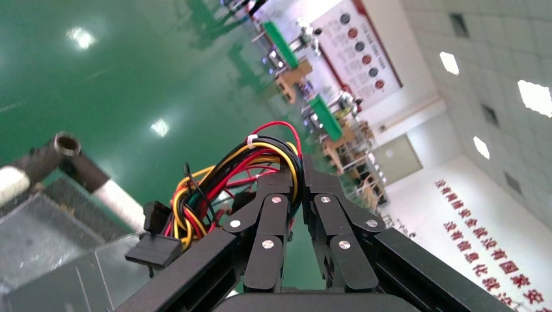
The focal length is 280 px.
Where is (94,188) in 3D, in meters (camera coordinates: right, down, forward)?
(-0.234, 0.038, 0.358)

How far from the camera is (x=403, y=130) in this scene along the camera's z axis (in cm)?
588.3

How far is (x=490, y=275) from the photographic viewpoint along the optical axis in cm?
446.5

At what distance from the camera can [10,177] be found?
0.272 m

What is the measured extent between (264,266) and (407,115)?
6.390 m

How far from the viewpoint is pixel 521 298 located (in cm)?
414.0

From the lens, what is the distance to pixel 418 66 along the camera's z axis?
5.465 meters

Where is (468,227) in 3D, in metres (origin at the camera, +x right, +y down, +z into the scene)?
(3.434, 1.240, 5.069)

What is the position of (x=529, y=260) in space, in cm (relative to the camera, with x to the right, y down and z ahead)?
(389.7, 156.9, 435.4)

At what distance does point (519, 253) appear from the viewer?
447.3 centimetres

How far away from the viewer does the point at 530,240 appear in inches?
177.57

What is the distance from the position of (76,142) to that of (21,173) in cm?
7.3

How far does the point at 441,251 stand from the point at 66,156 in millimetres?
5929

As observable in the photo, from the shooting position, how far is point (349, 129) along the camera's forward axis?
5.119 meters

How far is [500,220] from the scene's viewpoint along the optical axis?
16.033ft
